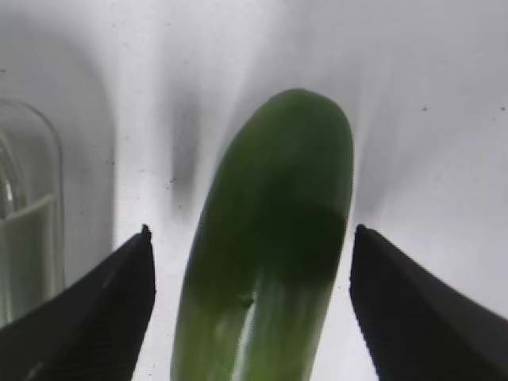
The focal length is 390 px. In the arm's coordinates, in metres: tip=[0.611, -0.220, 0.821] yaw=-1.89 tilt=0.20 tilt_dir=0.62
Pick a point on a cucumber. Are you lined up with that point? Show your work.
Cucumber: at (266, 254)
Going straight down, the gripper lands at: (252, 257)
Offset right in the picture ≈ 0.005 m
Offset up in the picture ≈ 0.004 m
Picture right, in the arm's axes = (cos(yaw), sin(yaw)) = (cos(-1.89), sin(-1.89)) = (-0.314, -0.949)
Picture up, in the arm's axes = (-sin(yaw), cos(yaw)) = (0.949, -0.314)
Move = offset right × picture right + offset up × picture up = 0.005 × (-0.314, -0.949) + 0.004 × (0.949, -0.314) = (0.002, -0.006) m
New position = tip + move = (0.611, -0.220) + (0.002, -0.006) = (0.613, -0.226) m
Length of the move = √(0.002² + (-0.006)²) = 0.006 m
Lined up (within 0.02 m)? 0.006 < 0.02, so yes
